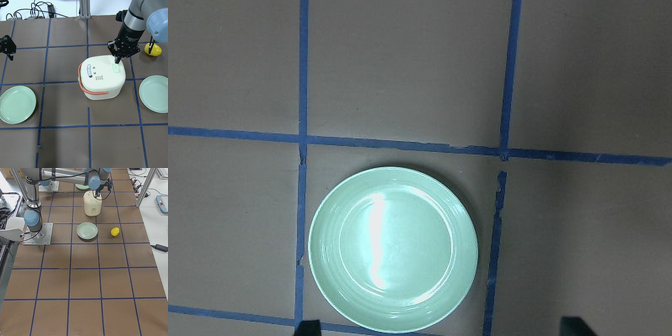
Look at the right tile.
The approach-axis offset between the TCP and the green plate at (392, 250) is 12.5 inches.
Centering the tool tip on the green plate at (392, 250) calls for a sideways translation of 1.2 inches left.
